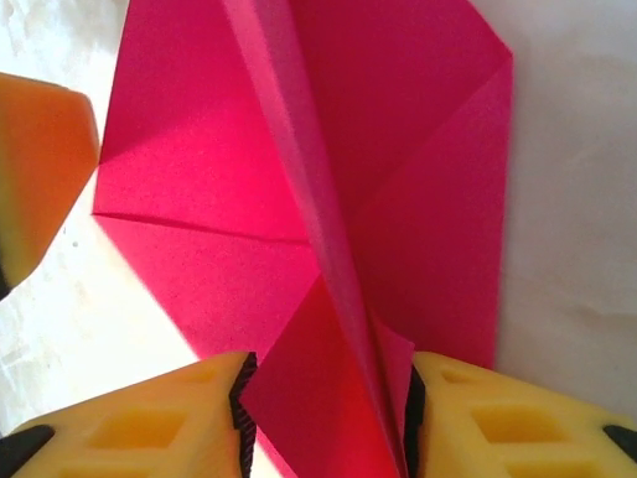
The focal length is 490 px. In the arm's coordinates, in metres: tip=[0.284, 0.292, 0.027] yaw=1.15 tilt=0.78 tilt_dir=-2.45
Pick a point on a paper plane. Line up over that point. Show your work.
Paper plane: at (338, 136)
Where the gripper would land: (329, 375)
Gap right in the picture ≈ -0.005 m
Gap up in the picture ≈ 0.046 m
Picture right, in the arm's axes = (cos(yaw), sin(yaw)) = (cos(1.15), sin(1.15)) = (0.408, 0.913)
Picture up, in the arm's axes = (-sin(yaw), cos(yaw)) = (-0.913, 0.408)
Move = gap right · picture right + gap up · picture up = -0.005 · (0.408, 0.913) + 0.046 · (-0.913, 0.408) = (-0.044, 0.014) m
Goal = tip + move = (0.284, 0.292) + (-0.044, 0.014) = (0.240, 0.306) m
Length of the move = √((-0.044)² + 0.014²) = 0.046 m
Lined up already (within 0.02 m)? 0.046 ≥ 0.02, so no
